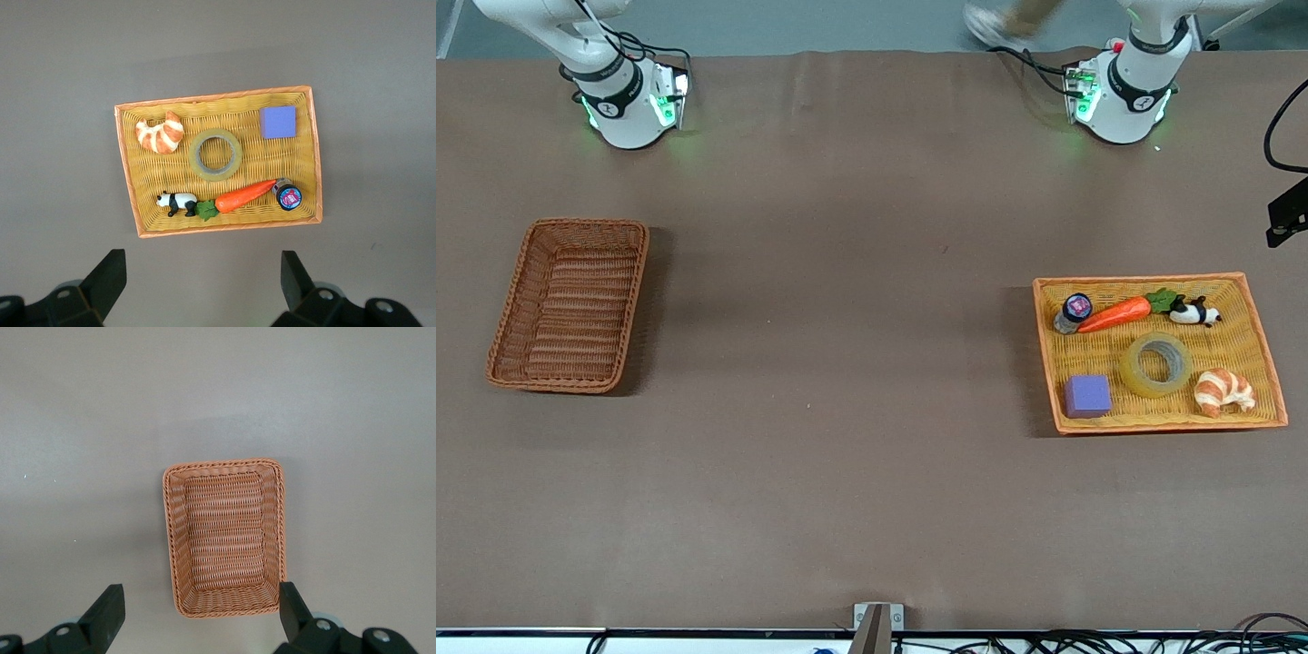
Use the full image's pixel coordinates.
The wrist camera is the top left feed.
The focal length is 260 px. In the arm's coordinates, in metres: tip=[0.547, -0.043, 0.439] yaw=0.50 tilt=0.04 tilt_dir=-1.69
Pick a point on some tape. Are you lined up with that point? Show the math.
Tape: at (216, 154)
Going straight down, the gripper lands at: (219, 173)
Gap right in the image ~ -0.008 m
Gap up in the image ~ 0.037 m
Image right, in the arm's axes = (cos(yaw), sin(yaw)) = (cos(0.50), sin(0.50)) = (0.878, 0.479)
Image up, in the arm's axes = (-sin(yaw), cos(yaw)) = (-0.479, 0.878)
Move = gap right * image right + gap up * image up = -0.008 * (0.878, 0.479) + 0.037 * (-0.479, 0.878) = (-0.025, 0.029) m
Target = tip + move = (0.547, -0.043) + (-0.025, 0.029) = (0.522, -0.014) m
Length of the move = sqrt((-0.025)**2 + 0.029**2) = 0.038 m
Lined up (within 0.02 m)? 0.038 >= 0.02, so no
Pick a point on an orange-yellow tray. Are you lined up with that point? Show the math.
Orange-yellow tray: at (308, 160)
Going straight down, the gripper lands at: (219, 173)
Gap right in the image ~ 0.184 m
Gap up in the image ~ 0.025 m
Image right, in the arm's axes = (cos(yaw), sin(yaw)) = (cos(0.50), sin(0.50)) = (0.878, 0.479)
Image up, in the arm's axes = (-sin(yaw), cos(yaw)) = (-0.479, 0.878)
Move = gap right * image right + gap up * image up = 0.184 * (0.878, 0.479) + 0.025 * (-0.479, 0.878) = (0.150, 0.110) m
Target = tip + move = (0.547, -0.043) + (0.150, 0.110) = (0.697, 0.067) m
Length of the move = sqrt(0.150**2 + 0.110**2) = 0.186 m
Lined up (within 0.02 m)? 0.186 >= 0.02, so no
